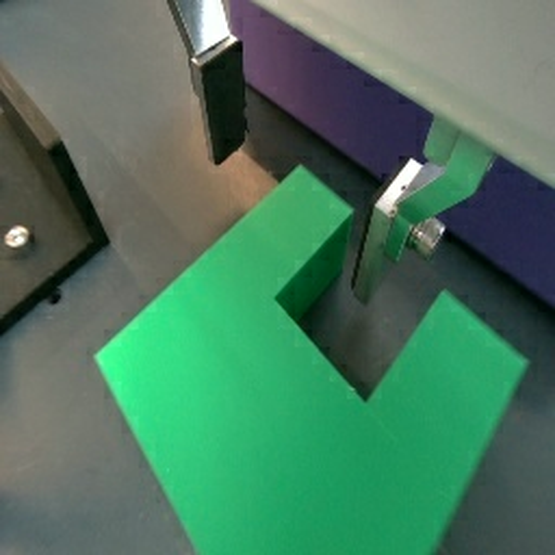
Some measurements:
more distant: the spot at pixel (x=298, y=68) or the spot at pixel (x=285, y=345): spot at pixel (x=298, y=68)
more distant: the spot at pixel (x=536, y=332) or the spot at pixel (x=120, y=178): spot at pixel (x=120, y=178)
more distant: the spot at pixel (x=168, y=280) or the spot at pixel (x=252, y=53): spot at pixel (x=252, y=53)
